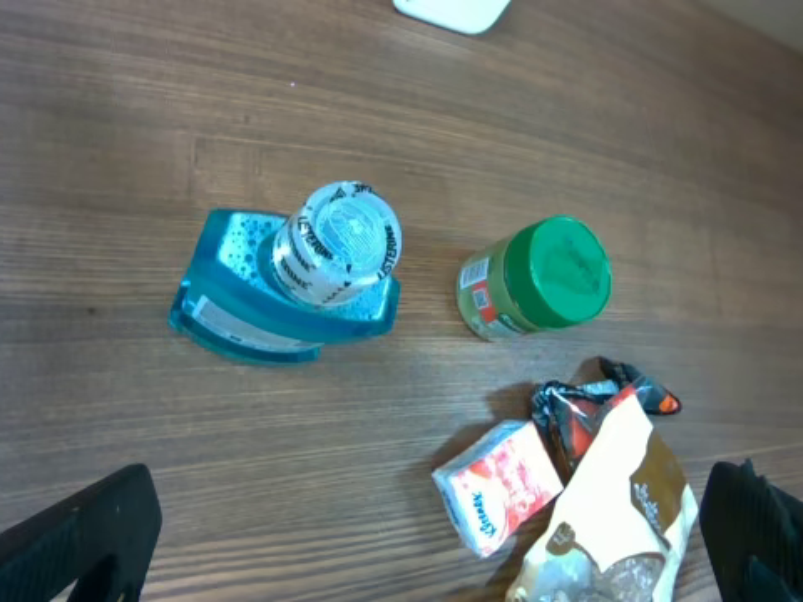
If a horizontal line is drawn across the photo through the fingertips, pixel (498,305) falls above it.
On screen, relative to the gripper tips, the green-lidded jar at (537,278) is higher.
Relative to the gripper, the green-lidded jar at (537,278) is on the right.
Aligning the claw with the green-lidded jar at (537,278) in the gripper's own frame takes 6 cm right and 5 cm down.
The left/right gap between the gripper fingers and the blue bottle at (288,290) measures 4 cm left.
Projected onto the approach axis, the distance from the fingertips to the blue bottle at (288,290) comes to 8 cm.
